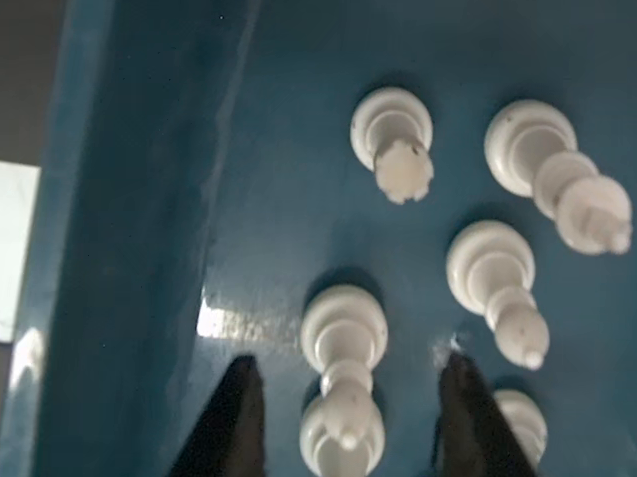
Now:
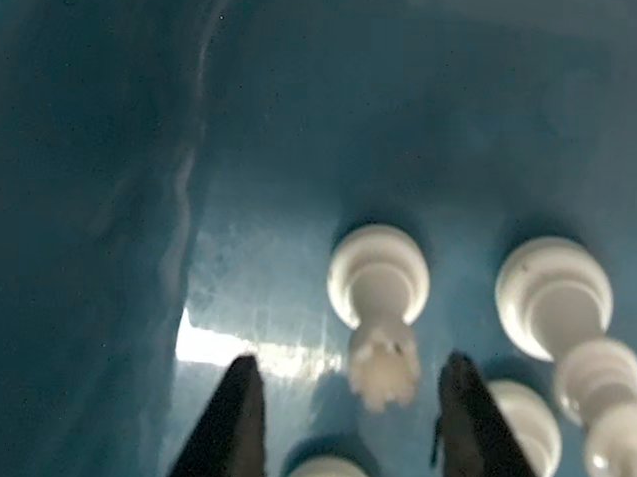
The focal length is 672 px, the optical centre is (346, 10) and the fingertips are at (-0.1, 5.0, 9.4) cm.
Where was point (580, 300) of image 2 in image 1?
[552, 140]
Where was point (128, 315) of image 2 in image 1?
[190, 158]
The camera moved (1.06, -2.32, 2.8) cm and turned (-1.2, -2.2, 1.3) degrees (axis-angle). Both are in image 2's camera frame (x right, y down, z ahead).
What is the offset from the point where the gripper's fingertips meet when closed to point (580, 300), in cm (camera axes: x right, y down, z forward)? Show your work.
Match in image 1: (552, 140)
Lens distortion: small
With the camera's turn undone = (552, 140) rotated by (1.2, 2.2, -1.3) degrees = (583, 122)
Parallax in y = 122 - 300 = -178 px
Pixels from centre = 122 - 10 = 112 px
Depth = (focal length × move down - pixels from centre × move ahead) / parallax = (672 × (-2.32) - 112 × 2.8) / (-178) = (-1559.04 - 313.6) / (-178) = -1872.64 / (-178) = 10.5 cm
Right of the camera ≈ 3.7 cm
Down from the camera ≈ 4.2 cm
Offset = (right, down, depth) - fingertips = (3.7, 4.2, 10.5) - (-0.1, 5.0, 9.4) = (3.8, -0.8, 1.1) cm
If I closed now, would that point be between the fingertips? maybe
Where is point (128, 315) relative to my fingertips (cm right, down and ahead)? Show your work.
Match in image 1: (190, 158)
Lens distortion: small
With the camera's turn undone = (190, 158) rotated by (1.2, 2.2, -1.3) degrees = (221, 145)
Parallax in y = 145 - 315 = -170 px
Pixels from centre = 145 - 10 = 135 px
Depth = (focal length × move down - pixels from centre × move ahead) / parallax = (672 × (-2.32) - 135 × 2.8) / (-170) = (-1559.04 - 378) / (-170) = -1937.04 / (-170) = 11.4 cm
Right of the camera ≈ -3.7 cm
Down from the camera ≈ 4.8 cm
Offset = (right, down, depth) - fingertips = (-3.7, 4.8, 11.4) - (-0.1, 5.0, 9.4) = (-3.6, -0.2, 2.0) cm
If I closed now, would that point be between the fingertips? no
